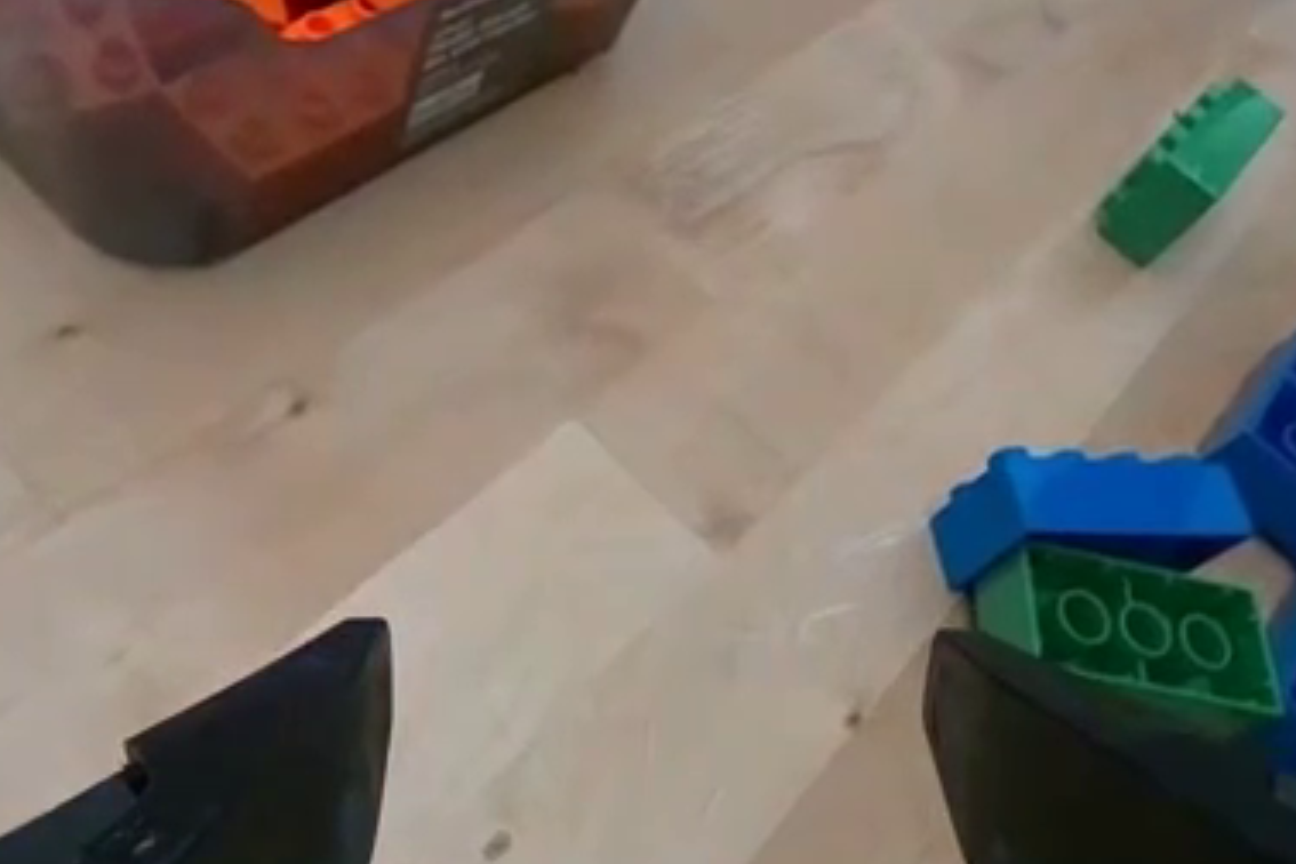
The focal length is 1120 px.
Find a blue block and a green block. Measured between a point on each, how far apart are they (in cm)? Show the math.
Blue block: at (1143, 509), depth ≈ 25.7 cm
Green block: at (1157, 629), depth ≈ 25.8 cm
Gap across the image ≈ 2.8 cm
Depth gap = 25.8 − 25.7 = 0.1 cm
Distance = √(gap across the image² + depth gap²) = √(2.8² + 0.1²) = 2.8 cm
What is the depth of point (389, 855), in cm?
20.9
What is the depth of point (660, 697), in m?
0.24
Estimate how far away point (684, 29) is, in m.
0.34
